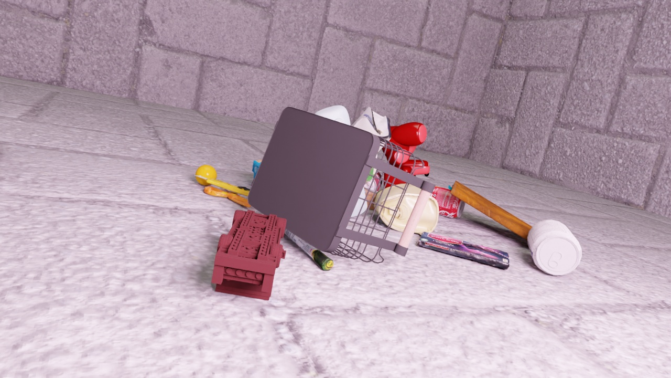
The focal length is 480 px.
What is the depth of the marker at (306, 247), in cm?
66.7
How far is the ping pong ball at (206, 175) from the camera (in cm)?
92.6
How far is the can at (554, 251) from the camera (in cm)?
85.6
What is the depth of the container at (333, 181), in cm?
70.3
